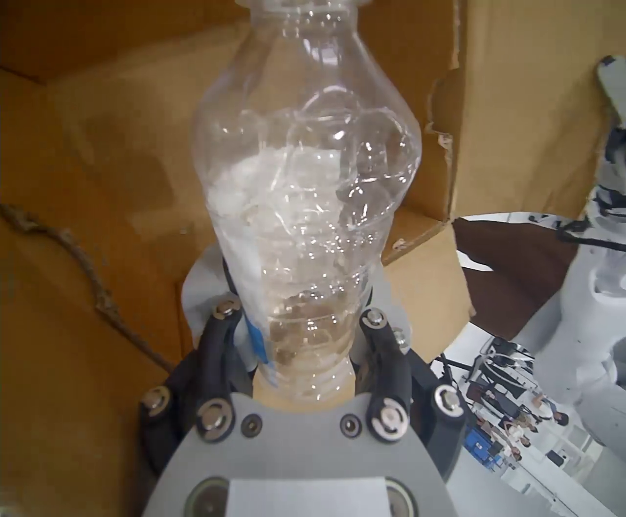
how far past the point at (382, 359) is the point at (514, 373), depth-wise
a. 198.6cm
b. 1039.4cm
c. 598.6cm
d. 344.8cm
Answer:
d. 344.8cm
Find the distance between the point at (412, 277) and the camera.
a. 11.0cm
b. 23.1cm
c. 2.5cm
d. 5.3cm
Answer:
b. 23.1cm
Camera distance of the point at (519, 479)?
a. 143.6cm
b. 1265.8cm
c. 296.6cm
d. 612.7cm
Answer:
c. 296.6cm
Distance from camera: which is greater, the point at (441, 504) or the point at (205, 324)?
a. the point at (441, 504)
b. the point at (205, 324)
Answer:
b. the point at (205, 324)
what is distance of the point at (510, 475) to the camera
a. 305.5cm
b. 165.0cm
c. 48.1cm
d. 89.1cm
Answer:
a. 305.5cm
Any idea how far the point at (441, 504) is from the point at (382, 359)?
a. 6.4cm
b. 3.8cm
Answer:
b. 3.8cm
